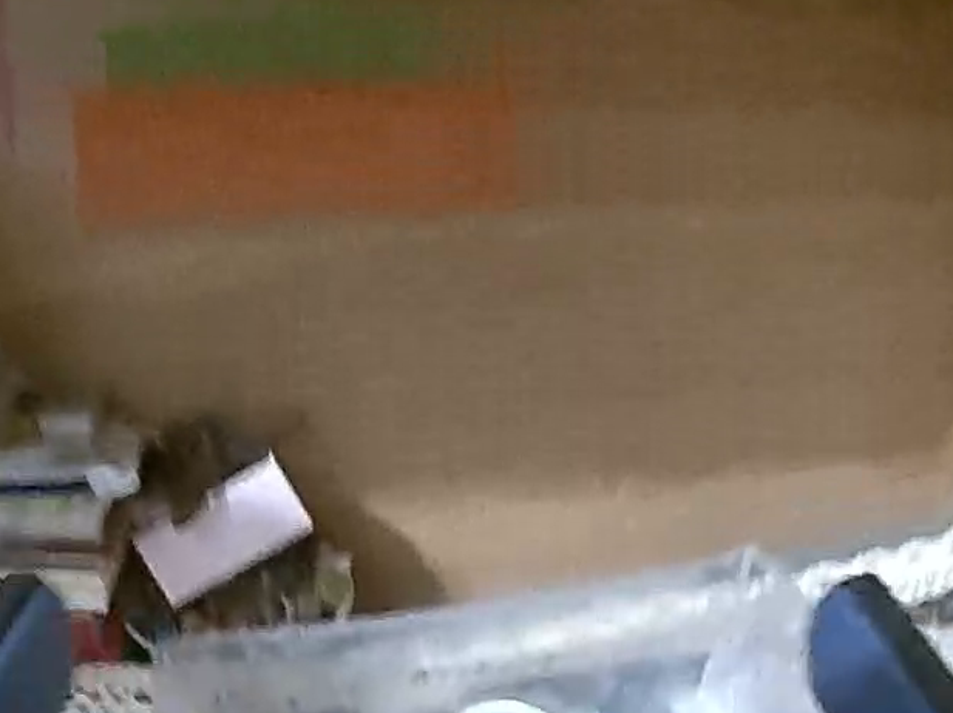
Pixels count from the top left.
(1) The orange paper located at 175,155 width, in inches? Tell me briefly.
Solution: Just about 2.3 inches.
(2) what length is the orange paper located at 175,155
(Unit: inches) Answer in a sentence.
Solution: That's around 8.0 inches.
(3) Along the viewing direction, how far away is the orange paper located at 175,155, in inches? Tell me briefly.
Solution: 16.0 inches, roughly.
